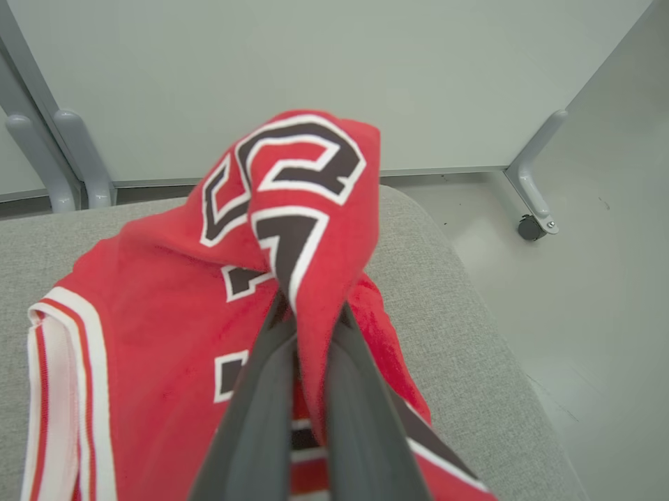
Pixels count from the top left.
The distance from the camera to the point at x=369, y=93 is 0.64 meters.
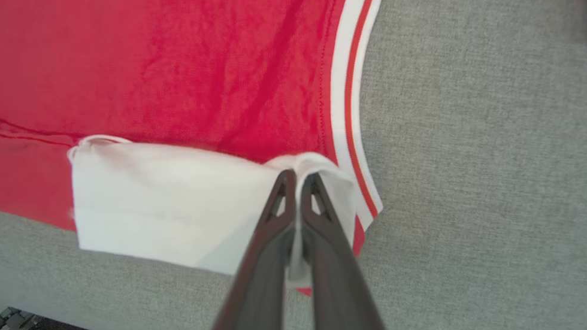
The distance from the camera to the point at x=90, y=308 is 0.20 meters.
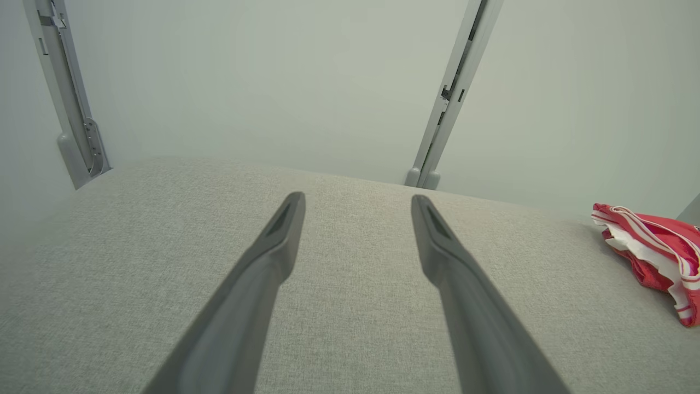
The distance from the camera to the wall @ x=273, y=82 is 0.71 meters.
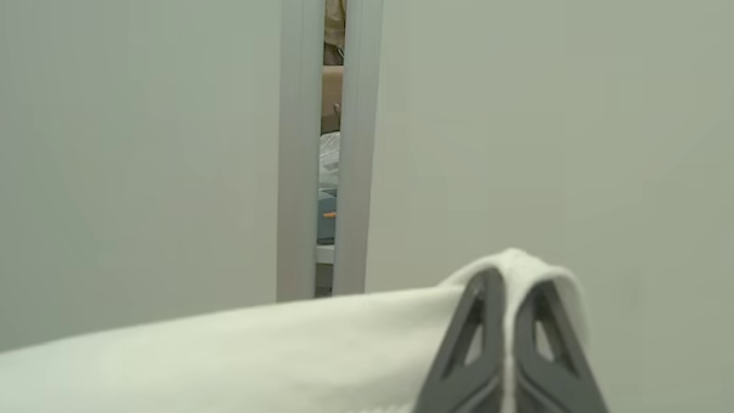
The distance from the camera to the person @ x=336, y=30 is 0.58 meters.
